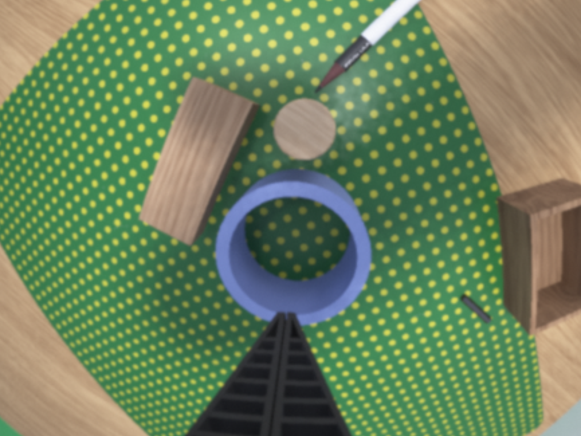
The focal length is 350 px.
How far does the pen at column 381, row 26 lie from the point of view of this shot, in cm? 19.2
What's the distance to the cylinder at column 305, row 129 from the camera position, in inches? 6.9
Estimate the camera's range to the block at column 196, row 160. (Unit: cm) 20.9
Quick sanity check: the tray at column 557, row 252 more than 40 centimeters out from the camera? no
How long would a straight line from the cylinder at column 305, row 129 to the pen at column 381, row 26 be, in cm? 9.3
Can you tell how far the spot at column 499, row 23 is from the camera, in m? 0.192
